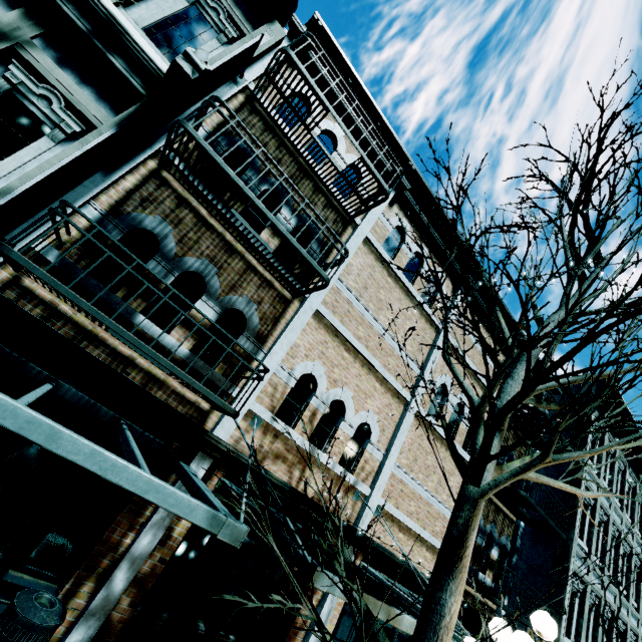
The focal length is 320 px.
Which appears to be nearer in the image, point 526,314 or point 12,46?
point 526,314

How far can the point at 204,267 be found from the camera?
18.8ft

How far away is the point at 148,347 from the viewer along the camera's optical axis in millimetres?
3893

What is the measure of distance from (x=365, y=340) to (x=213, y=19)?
7.20 m

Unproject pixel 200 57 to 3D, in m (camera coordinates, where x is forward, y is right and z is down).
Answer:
(4.91, -1.85, -4.02)

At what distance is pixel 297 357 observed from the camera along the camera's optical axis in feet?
21.9

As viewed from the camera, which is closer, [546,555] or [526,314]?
[526,314]

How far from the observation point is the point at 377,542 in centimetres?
745

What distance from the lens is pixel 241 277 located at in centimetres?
614

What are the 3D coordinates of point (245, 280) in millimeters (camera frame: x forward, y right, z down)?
(6184, -1459, -783)

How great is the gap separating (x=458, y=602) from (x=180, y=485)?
410 cm

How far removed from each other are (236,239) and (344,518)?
6281 mm

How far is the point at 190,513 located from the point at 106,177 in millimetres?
4913

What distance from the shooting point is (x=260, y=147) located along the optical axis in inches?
200

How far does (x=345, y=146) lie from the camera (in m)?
8.05

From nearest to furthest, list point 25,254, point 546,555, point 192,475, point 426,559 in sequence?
1. point 192,475
2. point 25,254
3. point 426,559
4. point 546,555

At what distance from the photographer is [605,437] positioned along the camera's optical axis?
13844 millimetres

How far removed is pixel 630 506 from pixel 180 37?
24492mm

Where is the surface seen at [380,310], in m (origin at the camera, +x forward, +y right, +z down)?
(8.23, 1.53, -0.27)

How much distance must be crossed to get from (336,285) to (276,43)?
5185 mm

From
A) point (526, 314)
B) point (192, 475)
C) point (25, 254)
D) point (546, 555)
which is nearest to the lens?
point (526, 314)

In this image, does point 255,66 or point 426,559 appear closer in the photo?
point 255,66

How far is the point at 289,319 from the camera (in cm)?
666
